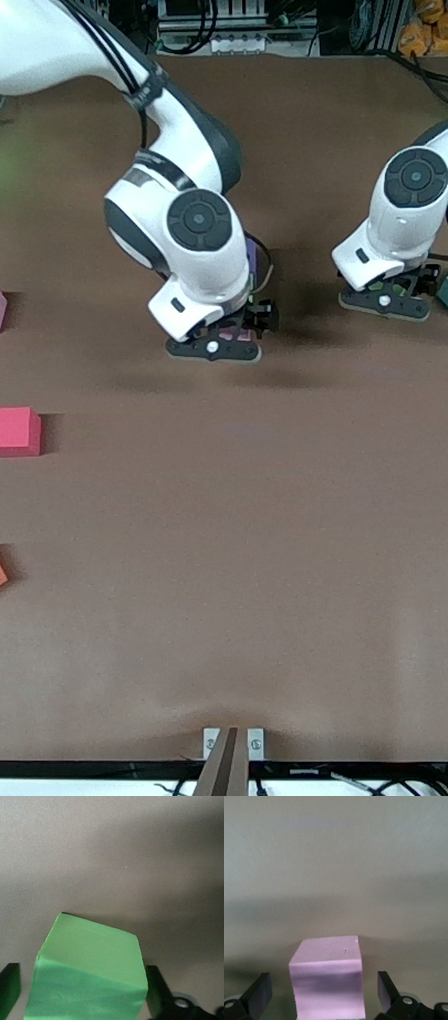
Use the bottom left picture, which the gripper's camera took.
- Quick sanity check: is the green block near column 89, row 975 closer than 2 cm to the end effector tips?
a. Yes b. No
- b. No
